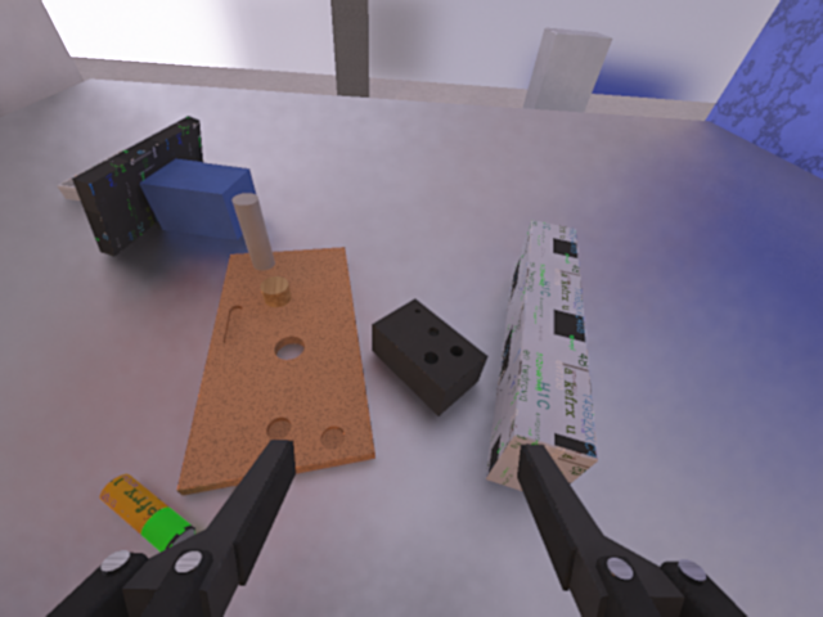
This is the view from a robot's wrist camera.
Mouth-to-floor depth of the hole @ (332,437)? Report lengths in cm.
about 0.3 centimetres
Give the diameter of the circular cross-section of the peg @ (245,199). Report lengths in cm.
about 1.9 centimetres
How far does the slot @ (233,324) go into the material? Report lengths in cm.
about 0.3 centimetres
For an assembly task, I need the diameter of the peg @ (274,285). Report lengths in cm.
about 2.1 centimetres
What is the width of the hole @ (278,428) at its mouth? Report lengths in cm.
about 1.4 centimetres
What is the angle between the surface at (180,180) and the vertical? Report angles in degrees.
about 90 deg
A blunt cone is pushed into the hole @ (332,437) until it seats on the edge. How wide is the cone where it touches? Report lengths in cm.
about 1.4 centimetres
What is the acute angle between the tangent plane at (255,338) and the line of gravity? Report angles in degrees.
about 90 deg
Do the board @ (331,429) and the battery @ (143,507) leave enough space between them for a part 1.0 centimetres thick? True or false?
false
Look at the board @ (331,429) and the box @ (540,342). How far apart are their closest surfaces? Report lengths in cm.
about 6.5 centimetres
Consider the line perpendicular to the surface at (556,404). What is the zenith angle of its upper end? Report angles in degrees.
about 0 deg
